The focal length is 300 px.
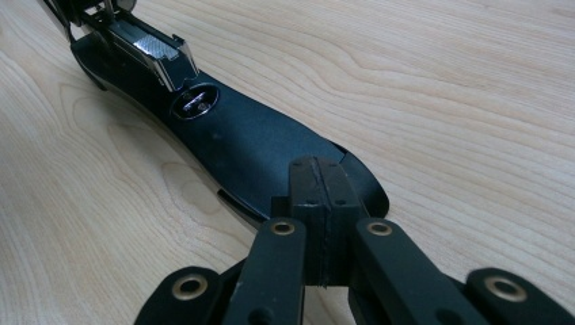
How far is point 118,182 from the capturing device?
15.2cm

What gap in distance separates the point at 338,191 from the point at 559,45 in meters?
0.180

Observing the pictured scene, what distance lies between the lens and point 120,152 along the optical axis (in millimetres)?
164

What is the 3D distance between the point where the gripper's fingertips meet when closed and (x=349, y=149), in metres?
0.040

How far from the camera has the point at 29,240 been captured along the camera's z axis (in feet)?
0.456

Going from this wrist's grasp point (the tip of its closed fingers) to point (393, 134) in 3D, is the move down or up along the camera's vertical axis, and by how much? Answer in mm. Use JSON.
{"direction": "up", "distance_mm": 20}

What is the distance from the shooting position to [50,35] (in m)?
0.261

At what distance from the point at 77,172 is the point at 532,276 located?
210 mm

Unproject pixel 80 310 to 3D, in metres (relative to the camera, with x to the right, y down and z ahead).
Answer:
(-0.082, 0.059, 0.116)

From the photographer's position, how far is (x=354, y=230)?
7.0 centimetres

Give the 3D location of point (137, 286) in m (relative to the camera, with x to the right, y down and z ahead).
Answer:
(-0.061, 0.051, 0.119)

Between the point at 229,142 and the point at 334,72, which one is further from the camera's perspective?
the point at 334,72

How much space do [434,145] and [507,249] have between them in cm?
5.2

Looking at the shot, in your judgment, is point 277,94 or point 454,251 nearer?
point 454,251

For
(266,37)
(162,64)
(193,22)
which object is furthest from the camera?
(193,22)

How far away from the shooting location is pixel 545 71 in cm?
15.6

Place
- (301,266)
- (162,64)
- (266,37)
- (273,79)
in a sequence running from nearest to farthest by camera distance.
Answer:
1. (301,266)
2. (162,64)
3. (273,79)
4. (266,37)

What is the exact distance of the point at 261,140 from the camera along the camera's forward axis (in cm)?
13.6

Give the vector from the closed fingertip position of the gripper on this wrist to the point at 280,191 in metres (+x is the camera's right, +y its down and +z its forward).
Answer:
(-0.011, 0.005, 0.001)

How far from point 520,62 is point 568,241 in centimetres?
10.4

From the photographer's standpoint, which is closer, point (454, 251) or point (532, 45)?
point (454, 251)

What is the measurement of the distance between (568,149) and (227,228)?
0.153 metres

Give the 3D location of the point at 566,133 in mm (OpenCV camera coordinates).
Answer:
(126, -13, 133)

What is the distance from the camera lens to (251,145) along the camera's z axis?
0.135 metres

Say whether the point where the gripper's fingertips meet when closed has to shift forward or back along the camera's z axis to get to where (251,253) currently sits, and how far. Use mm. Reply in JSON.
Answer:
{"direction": "back", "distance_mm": 51}

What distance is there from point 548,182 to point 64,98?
279mm

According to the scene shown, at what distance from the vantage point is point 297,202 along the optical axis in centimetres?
7.5
